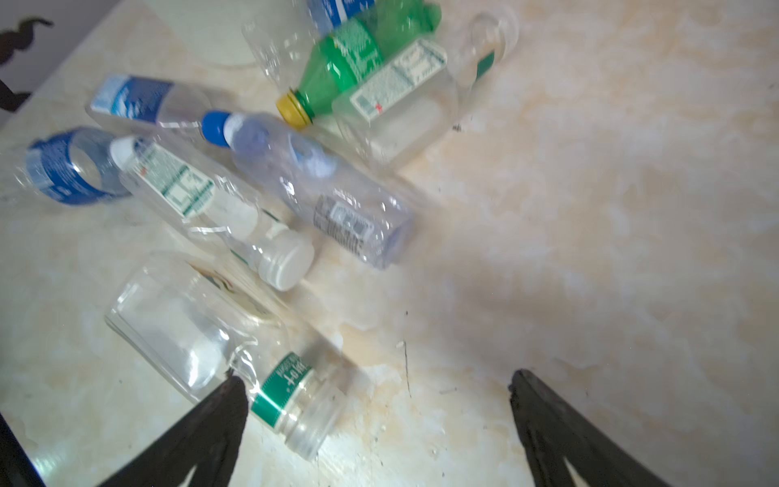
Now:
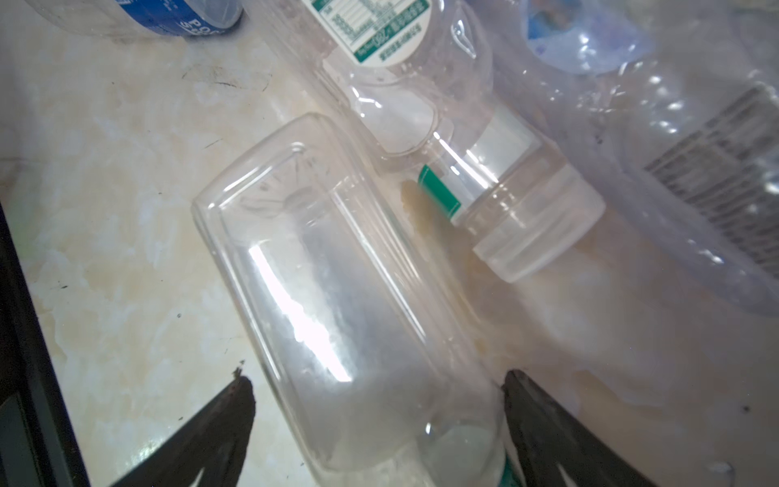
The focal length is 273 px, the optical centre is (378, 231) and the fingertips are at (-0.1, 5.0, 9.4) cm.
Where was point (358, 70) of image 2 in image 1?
[185, 219]
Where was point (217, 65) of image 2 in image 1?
[127, 213]
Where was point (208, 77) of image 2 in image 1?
[122, 222]
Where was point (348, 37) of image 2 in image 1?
[178, 205]
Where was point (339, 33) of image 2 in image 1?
[174, 204]
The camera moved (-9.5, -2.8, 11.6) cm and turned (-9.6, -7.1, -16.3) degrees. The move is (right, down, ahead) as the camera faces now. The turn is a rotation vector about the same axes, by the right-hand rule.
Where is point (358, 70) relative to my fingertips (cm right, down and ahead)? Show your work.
Same point in image 1: (185, 219)
Lens distortion: small
Corrected for the turn = (185, 219) rotated by (9.6, 7.1, 16.3) degrees = (242, 128)
Disparity in x = 242 − 358 = -116 px
Pixels from centre = 242 − 378 = -136 px
Depth = (focal length × move right − pixels from centre × move ahead) / disparity = (273 × (-9.5) − (-136) × 11.6) / (-116) = (-2593.5 − (-1577.6)) / (-116) = -1015.9 / (-116) = 8.8 cm
Right of the camera ≈ -0.6 cm
Down from the camera ≈ -4.8 cm
Offset = (right, down, depth) − fingertips = (-0.6, -4.8, 8.8) − (-0.1, 5.0, 9.4) = (-0.5, -9.8, -0.6) cm
Between the fingers? no
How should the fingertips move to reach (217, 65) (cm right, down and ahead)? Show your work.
Same point in image 1: (127, 213)
Lens distortion: small, but non-square pixels can throw off triangulation
Estimated depth ≈ 18.3 cm
Right of the camera ≈ -10.7 cm
Down from the camera ≈ -10.4 cm
Offset = (right, down, depth) − fingertips = (-10.7, -10.4, 18.3) − (-0.1, 5.0, 9.4) = (-10.6, -15.4, 8.9) cm
Between the fingers? no
